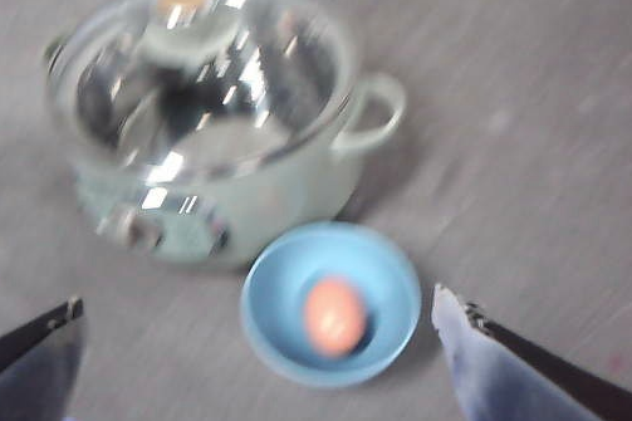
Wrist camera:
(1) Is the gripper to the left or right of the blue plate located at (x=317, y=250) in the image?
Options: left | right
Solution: left
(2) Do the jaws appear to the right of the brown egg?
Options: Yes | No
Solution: No
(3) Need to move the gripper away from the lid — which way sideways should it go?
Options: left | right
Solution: right
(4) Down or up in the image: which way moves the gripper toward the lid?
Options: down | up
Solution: up
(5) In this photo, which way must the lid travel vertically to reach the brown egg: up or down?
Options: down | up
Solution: down
